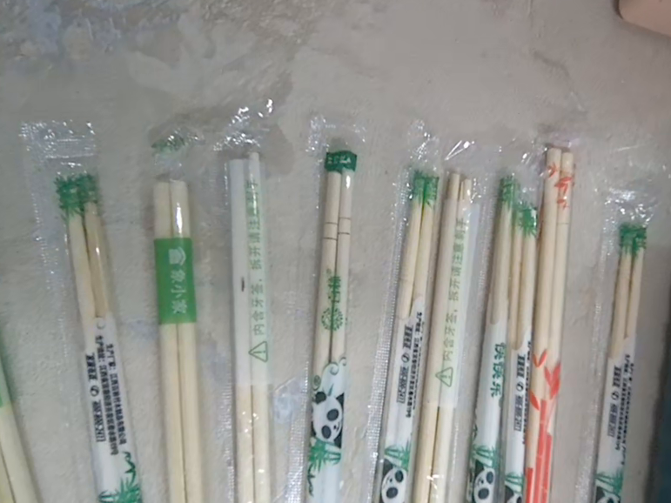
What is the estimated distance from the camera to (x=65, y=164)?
8.44 inches

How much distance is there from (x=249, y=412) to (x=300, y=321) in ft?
0.11

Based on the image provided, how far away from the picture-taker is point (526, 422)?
0.22m

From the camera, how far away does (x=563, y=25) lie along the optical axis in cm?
24.0

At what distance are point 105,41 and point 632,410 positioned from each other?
0.24m

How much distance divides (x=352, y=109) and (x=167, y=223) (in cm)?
7.7

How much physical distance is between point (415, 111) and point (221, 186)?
3.04 inches

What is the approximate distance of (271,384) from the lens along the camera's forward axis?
0.695 ft

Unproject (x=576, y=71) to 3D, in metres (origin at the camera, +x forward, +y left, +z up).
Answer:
(0.238, -0.102, 0.071)

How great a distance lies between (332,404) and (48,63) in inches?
5.64

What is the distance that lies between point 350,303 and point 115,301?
0.258ft

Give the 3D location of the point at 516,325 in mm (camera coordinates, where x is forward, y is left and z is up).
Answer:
(218, -71, -27)

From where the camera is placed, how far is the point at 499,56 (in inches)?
9.27

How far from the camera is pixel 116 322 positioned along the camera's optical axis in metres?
0.21

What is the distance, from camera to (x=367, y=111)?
0.23 m

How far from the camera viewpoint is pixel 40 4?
8.67 inches

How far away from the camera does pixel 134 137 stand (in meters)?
0.22

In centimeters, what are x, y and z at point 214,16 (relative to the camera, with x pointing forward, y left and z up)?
(22.6, 4.1, 7.8)
